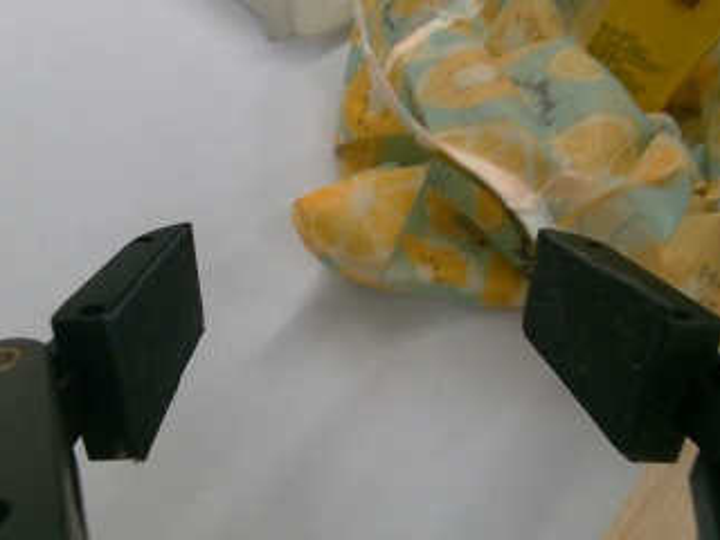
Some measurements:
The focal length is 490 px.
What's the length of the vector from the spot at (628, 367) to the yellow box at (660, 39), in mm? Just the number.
168
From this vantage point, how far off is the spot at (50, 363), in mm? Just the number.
69
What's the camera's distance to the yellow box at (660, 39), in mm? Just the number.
193
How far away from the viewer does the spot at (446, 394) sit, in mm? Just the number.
192
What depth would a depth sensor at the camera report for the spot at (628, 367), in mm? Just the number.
82
